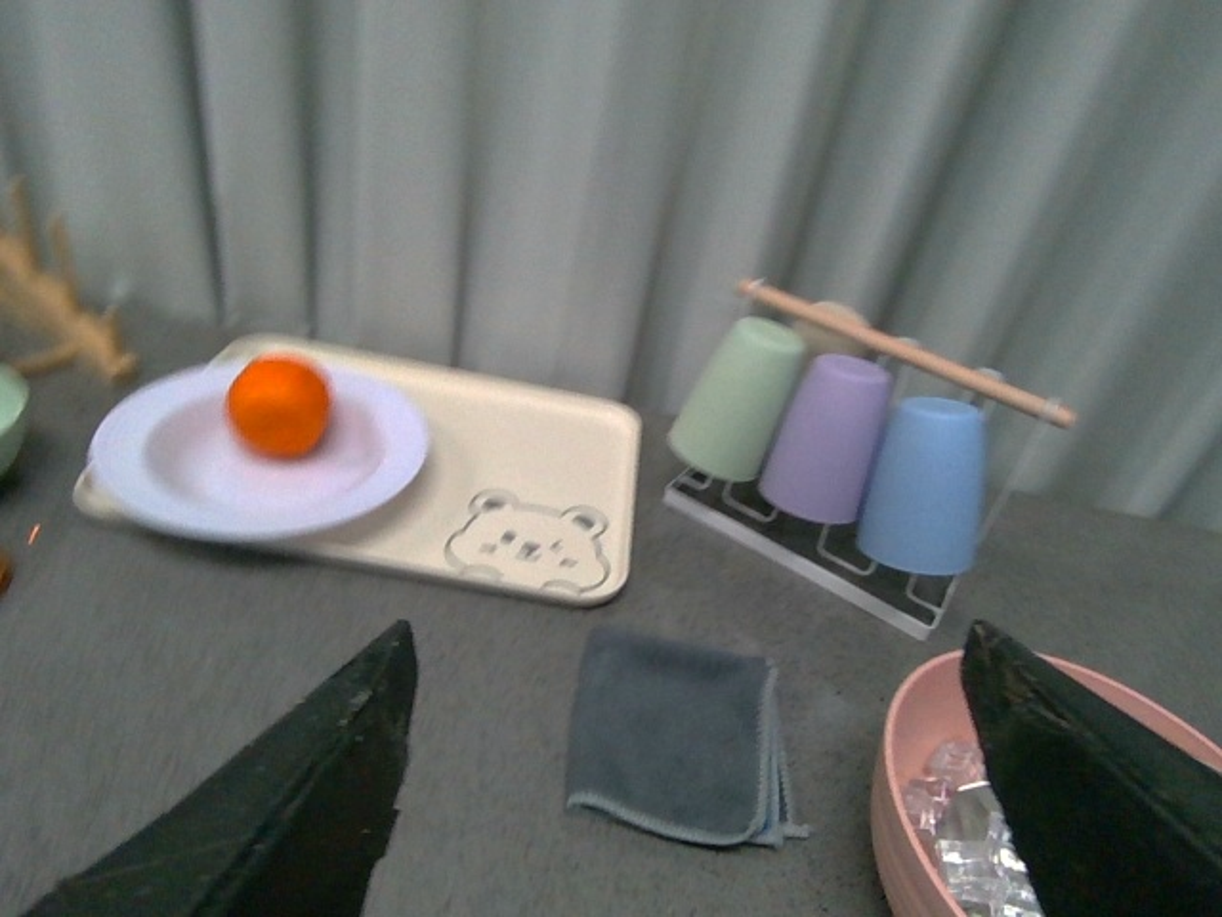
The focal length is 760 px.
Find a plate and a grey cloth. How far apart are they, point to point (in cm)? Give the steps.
Plate: at (167, 457), depth ≈ 54.9 cm
Grey cloth: at (676, 753), depth ≈ 42.7 cm
Offset in the image plane ≈ 39.7 cm
Depth offset = 54.9 - 42.7 = 12.2 cm
Distance = √(offset in the image plane² + depth offset²) = √(39.7² + 12.2²) = 41.5 cm
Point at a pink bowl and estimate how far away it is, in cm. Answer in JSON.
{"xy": [927, 715], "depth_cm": 40.7}
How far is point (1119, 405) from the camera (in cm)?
75.2
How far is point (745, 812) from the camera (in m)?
0.401
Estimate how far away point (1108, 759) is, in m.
0.074
